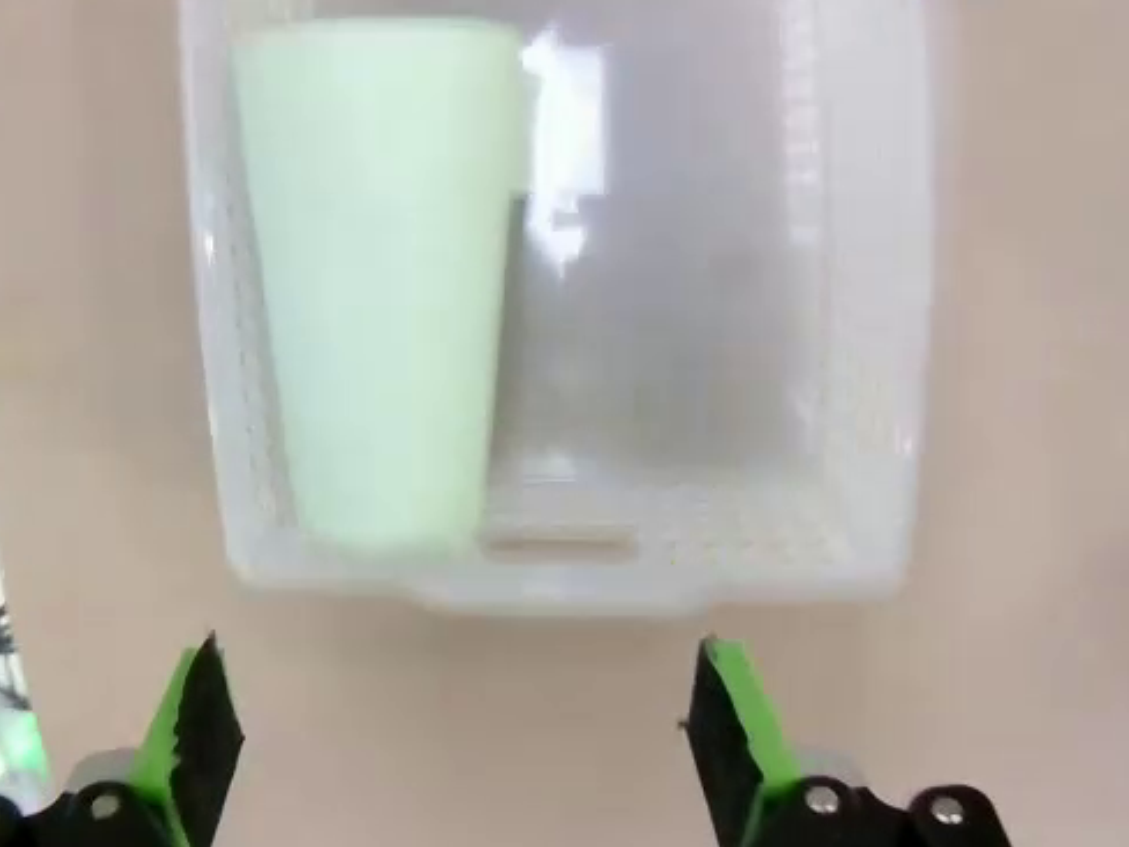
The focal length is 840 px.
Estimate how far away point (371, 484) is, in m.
0.245
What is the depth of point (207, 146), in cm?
24.1
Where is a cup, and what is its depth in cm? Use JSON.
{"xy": [385, 267], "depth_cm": 21.7}
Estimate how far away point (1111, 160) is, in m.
0.248
